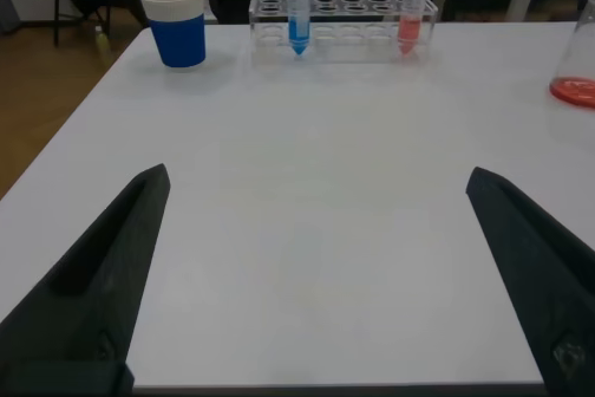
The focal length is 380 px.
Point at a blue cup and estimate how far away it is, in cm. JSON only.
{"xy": [175, 33], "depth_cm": 46.4}
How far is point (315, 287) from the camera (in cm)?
26.0
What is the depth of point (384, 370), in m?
0.219
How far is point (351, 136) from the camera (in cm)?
39.1
